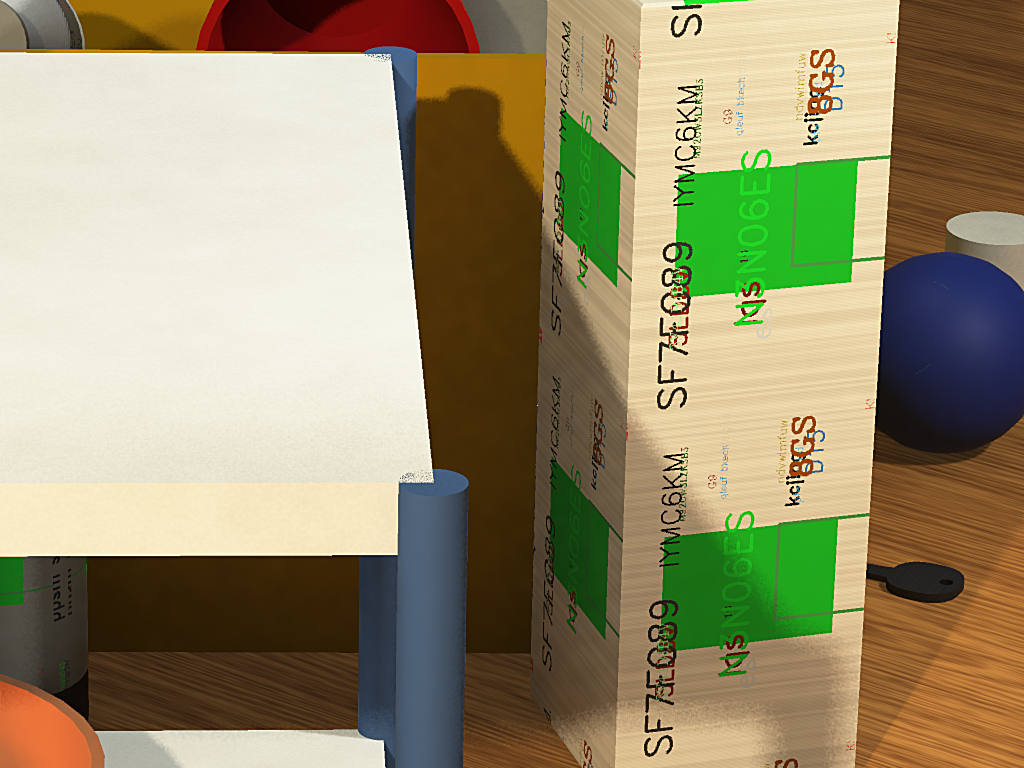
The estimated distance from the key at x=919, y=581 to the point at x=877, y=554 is 0.03 m.
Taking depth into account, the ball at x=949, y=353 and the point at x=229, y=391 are 0.49 m apart.
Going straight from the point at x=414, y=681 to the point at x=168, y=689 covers 0.36 m.
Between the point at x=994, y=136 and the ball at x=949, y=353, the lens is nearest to the ball at x=949, y=353.
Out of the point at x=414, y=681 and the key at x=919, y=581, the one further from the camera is the key at x=919, y=581.
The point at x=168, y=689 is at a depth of 1.11 m.
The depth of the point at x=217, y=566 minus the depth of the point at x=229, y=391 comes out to 0.33 m.
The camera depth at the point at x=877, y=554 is 1.21 m.
